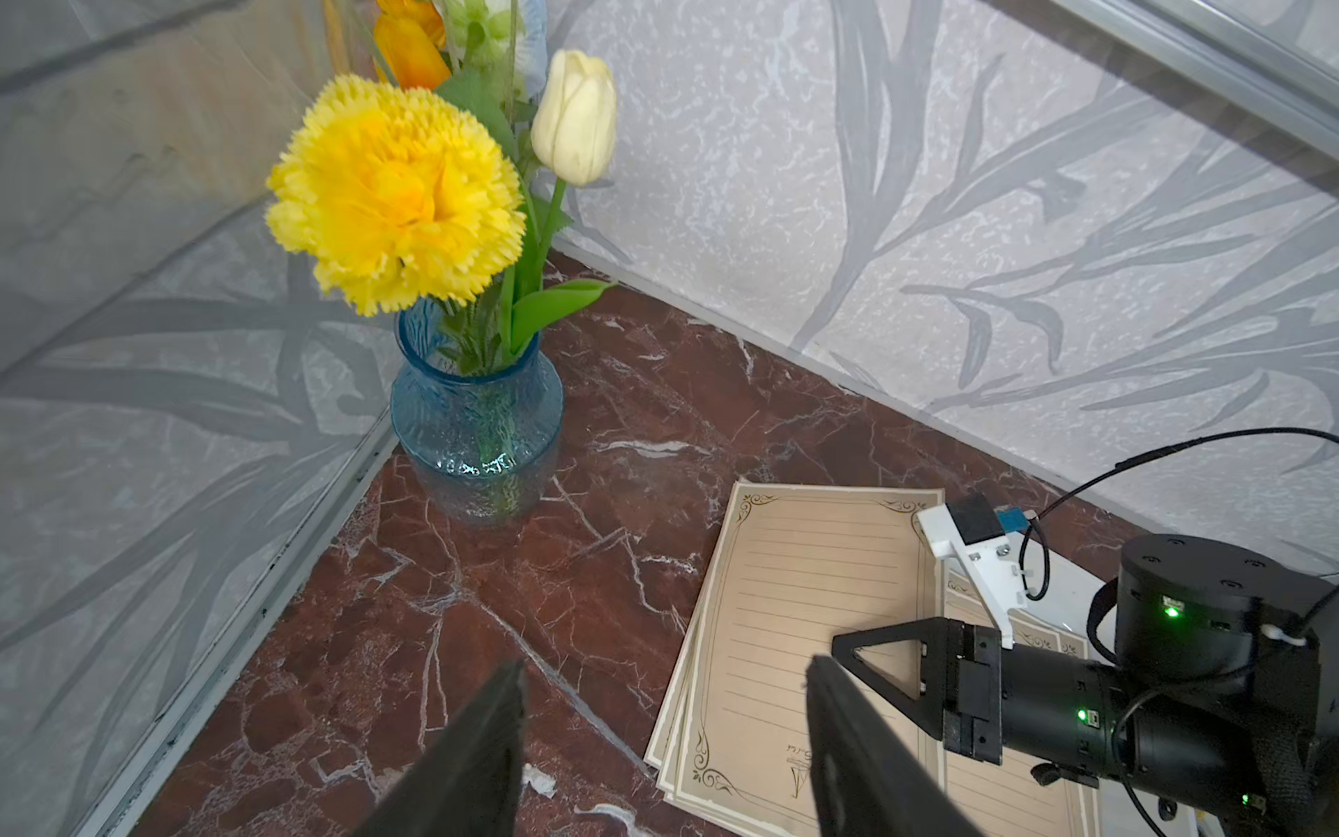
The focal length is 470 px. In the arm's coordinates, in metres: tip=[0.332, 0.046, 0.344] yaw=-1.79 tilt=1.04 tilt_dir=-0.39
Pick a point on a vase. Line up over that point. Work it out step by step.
Vase: at (478, 434)
Where the gripper would land: (553, 710)
Gap right in the image ≈ -0.076 m
Gap up in the image ≈ 0.146 m
Image right, in the arm's axes = (cos(yaw), sin(yaw)) = (cos(-1.79), sin(-1.79)) = (-0.217, -0.976)
Image up, in the arm's axes = (-sin(yaw), cos(yaw)) = (0.976, -0.217)
Move = gap right × image right + gap up × image up = -0.076 × (-0.217, -0.976) + 0.146 × (0.976, -0.217) = (0.159, 0.042) m
Target = tip + move = (0.332, 0.046) + (0.159, 0.042) = (0.491, 0.088) m
Distance to move = √(0.159² + 0.042²) = 0.164 m
Lined up to begin with (within 0.02 m)? 0.164 ≥ 0.02, so no
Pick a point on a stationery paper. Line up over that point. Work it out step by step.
Stationery paper: at (789, 602)
Where the gripper would land: (553, 710)
Gap right in the image ≈ 0.181 m
Gap up in the image ≈ 0.071 m
Image right, in the arm's axes = (cos(yaw), sin(yaw)) = (cos(-1.79), sin(-1.79)) = (-0.217, -0.976)
Image up, in the arm's axes = (-sin(yaw), cos(yaw)) = (0.976, -0.217)
Move = gap right × image right + gap up × image up = 0.181 × (-0.217, -0.976) + 0.071 × (0.976, -0.217) = (0.030, -0.192) m
Target = tip + move = (0.332, 0.046) + (0.030, -0.192) = (0.362, -0.146) m
Distance to move = √(0.030² + (-0.192)²) = 0.194 m
Lined up to begin with (within 0.02 m)? 0.194 ≥ 0.02, so no
